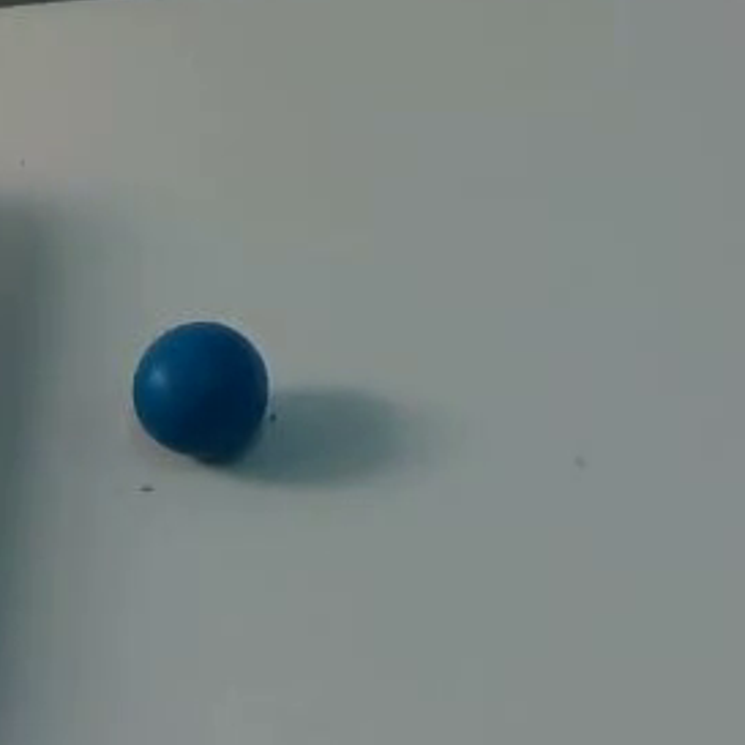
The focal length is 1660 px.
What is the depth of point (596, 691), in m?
0.458
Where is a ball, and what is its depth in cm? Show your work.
Location: (200, 388)
Edge pixels: (140, 358), (265, 420)
Size in the image = sqrt((265 - 140)^2 + (420 - 358)^2) = 140 px
Physical size: about 4.4 cm
Distance from the camera = focal length * physical size / size in the image = 1660 * 4.4 / 140 = 52.2 cm
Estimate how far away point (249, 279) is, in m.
0.598
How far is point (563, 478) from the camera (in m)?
0.511
